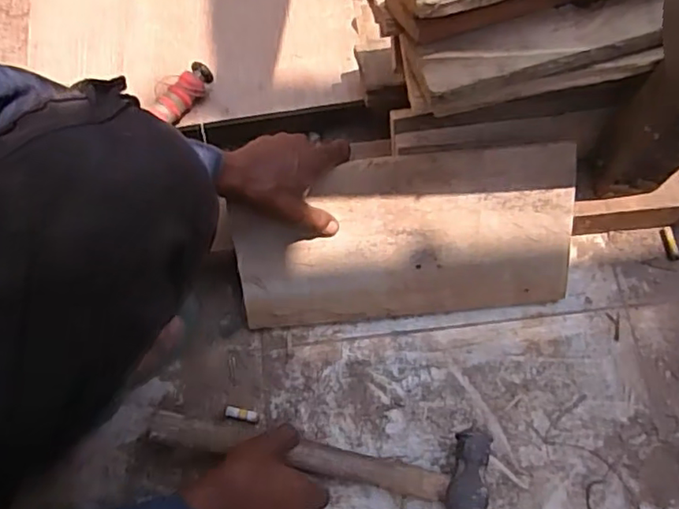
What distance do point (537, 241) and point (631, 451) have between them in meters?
0.23

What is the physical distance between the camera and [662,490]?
1.957 ft

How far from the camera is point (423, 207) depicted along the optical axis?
1.977 ft

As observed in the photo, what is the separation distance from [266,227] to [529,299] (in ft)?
0.96

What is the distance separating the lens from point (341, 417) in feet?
2.06

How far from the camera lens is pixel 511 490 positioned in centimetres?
60.2

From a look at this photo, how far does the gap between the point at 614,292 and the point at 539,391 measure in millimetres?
142

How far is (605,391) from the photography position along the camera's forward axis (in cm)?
63.0

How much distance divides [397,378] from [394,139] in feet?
0.82

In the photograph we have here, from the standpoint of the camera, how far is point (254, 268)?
24.66 inches

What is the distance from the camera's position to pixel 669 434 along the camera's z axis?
61.3 centimetres

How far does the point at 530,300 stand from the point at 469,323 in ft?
0.23

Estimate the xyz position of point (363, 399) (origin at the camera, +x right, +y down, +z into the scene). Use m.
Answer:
(0.025, 0.153, 0.634)

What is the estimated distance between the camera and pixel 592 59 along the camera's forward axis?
0.49 metres

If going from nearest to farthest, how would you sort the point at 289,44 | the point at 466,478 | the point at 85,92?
the point at 85,92 → the point at 466,478 → the point at 289,44

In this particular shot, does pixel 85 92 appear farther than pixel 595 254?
No

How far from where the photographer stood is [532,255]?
0.62 meters

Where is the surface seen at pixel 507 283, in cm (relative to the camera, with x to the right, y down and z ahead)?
(17.8, 3.1, 63.7)

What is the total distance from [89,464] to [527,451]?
451 mm

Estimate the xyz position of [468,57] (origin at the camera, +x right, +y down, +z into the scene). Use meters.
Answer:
(0.103, -0.158, 0.481)

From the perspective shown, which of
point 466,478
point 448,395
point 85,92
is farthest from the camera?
point 448,395

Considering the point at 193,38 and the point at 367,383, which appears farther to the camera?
the point at 193,38

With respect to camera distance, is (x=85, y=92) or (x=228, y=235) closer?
(x=85, y=92)
